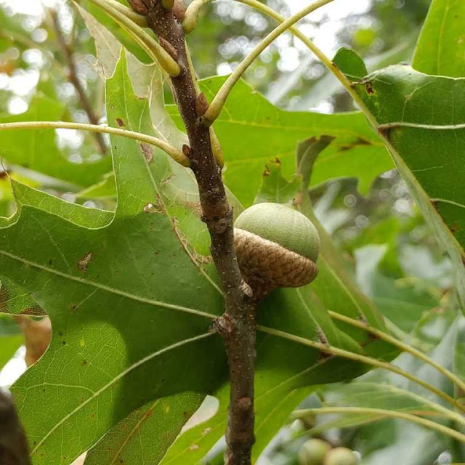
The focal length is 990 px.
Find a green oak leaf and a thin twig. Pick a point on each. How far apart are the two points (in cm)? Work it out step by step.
Green oak leaf: pixel (280, 138), depth ≈ 25.8 cm
Thin twig: pixel (76, 79), depth ≈ 35.9 cm
Difference in the image plane ≈ 7.6 cm
Depth difference = 35.9 - 25.8 = 10.1 cm
Distance = √(difference in the image plane² + depth difference²) = √(7.6² + 10.1²) = 12.6 cm
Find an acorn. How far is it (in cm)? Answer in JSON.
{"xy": [275, 248], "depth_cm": 19.3}
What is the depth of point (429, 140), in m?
0.202
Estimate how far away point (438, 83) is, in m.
0.198
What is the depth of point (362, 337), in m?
0.223
